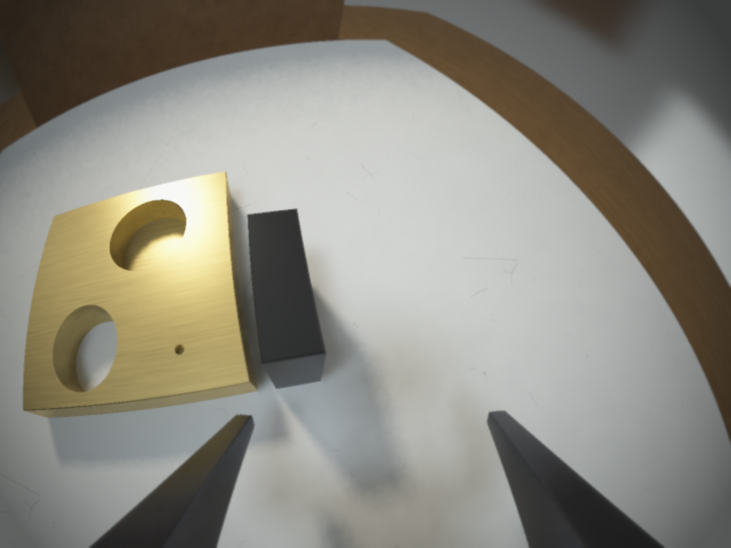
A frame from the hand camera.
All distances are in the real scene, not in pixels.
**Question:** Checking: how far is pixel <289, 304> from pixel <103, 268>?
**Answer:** approx. 11.7 cm

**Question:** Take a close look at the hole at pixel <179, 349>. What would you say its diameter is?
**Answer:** approx. 0.5 cm

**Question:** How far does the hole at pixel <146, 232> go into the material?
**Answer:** approx. 1.7 cm

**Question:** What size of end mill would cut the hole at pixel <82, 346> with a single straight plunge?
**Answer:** approx. 4.6 cm

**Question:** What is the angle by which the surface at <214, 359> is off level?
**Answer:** approx. 0°

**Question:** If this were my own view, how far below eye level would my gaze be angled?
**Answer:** approx. 57°

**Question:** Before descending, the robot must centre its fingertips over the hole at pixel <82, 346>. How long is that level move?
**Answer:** approx. 13.8 cm

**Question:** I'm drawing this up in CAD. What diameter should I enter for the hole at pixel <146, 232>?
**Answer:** approx. 5.1 cm

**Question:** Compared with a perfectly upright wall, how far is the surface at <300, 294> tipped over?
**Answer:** approx. 90°

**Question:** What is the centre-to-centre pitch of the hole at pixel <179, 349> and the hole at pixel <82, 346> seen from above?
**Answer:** approx. 5.7 cm

